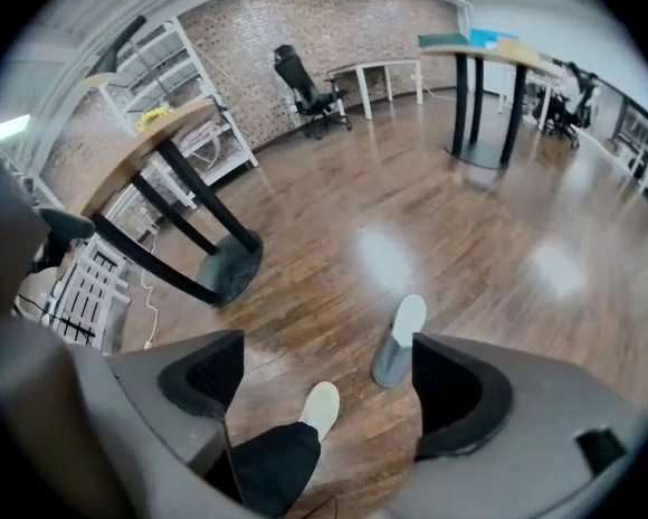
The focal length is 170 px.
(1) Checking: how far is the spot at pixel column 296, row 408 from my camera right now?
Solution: 547 mm.
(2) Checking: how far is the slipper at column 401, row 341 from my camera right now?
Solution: 548 mm.
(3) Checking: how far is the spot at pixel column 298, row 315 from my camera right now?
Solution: 762 mm.
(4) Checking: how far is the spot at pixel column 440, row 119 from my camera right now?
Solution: 1480 mm.
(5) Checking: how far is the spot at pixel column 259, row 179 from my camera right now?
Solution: 1674 mm.
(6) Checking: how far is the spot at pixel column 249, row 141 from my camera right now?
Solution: 2217 mm.
